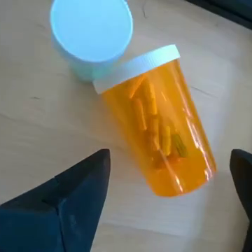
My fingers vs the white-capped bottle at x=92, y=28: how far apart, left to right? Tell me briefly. Probably 28 mm to the left.
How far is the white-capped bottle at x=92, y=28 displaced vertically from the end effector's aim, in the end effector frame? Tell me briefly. Estimate: 59 mm up.
